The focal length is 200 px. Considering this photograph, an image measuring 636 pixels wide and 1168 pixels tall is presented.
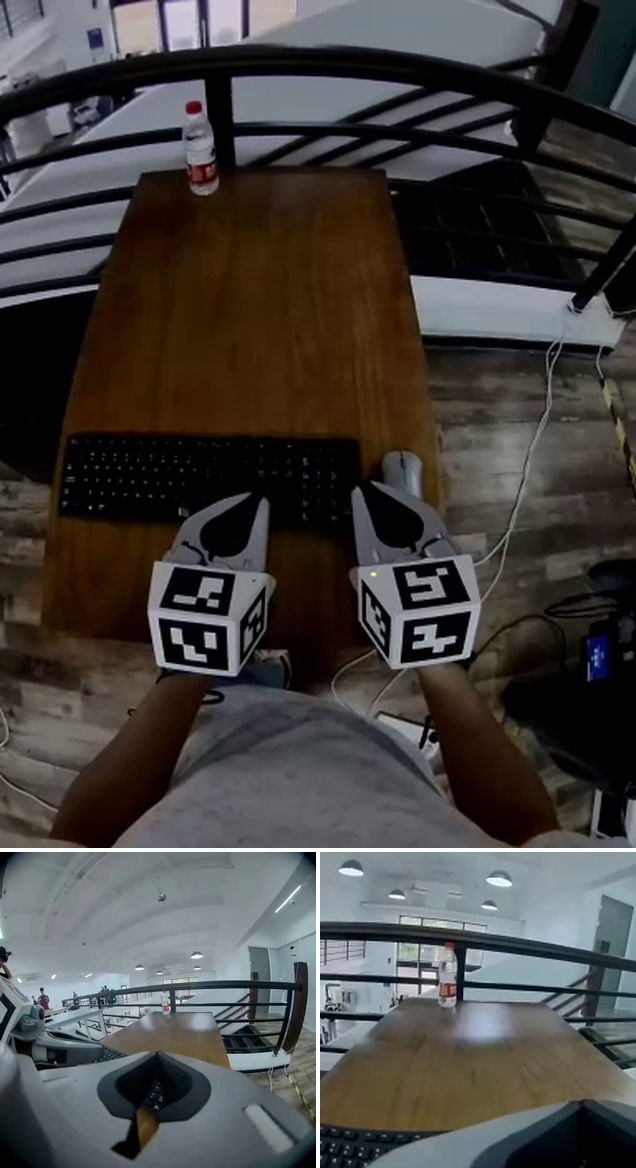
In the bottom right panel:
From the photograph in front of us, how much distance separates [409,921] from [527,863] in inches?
188.03

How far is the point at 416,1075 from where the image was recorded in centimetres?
39.8

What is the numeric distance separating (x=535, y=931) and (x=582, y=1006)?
364.0cm

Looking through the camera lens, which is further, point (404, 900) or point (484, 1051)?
point (404, 900)

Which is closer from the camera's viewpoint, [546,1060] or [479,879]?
[546,1060]

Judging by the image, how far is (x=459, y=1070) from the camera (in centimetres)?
41.7

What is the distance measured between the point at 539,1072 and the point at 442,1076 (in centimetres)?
18.7

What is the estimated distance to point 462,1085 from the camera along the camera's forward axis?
371 mm

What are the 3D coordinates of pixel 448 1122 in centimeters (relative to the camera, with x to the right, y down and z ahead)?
(-5.0, 15.5, 28.7)

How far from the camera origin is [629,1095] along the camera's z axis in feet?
0.934

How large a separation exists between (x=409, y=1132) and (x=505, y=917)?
8271 mm

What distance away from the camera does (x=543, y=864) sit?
4.581 m

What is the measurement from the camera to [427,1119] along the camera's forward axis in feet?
0.961

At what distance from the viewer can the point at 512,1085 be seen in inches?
14.33

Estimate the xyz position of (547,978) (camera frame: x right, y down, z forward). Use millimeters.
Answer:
(834, -402, 2432)

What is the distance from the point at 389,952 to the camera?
26.821 ft

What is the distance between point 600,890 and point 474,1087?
4203 mm

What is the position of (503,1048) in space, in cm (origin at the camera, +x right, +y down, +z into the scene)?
(5.7, 9.4, 50.5)

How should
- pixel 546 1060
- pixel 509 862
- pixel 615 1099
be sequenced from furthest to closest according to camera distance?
pixel 509 862 → pixel 546 1060 → pixel 615 1099

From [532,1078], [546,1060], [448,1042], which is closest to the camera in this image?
[532,1078]

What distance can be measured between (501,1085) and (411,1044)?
254mm

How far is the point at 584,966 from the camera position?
2471 mm

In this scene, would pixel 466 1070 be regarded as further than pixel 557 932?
No
